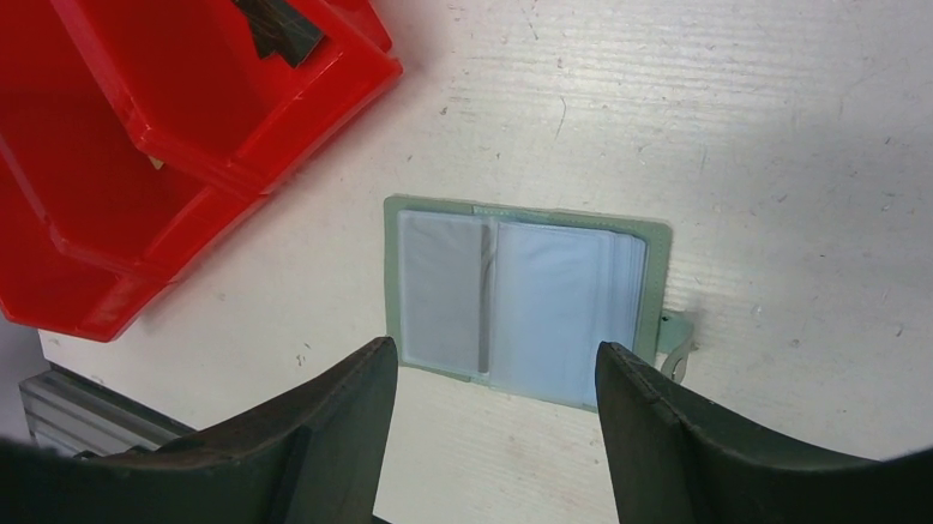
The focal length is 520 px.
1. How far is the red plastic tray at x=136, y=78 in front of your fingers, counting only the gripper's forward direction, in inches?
6.4 inches
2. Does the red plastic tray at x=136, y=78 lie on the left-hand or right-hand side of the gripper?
Left
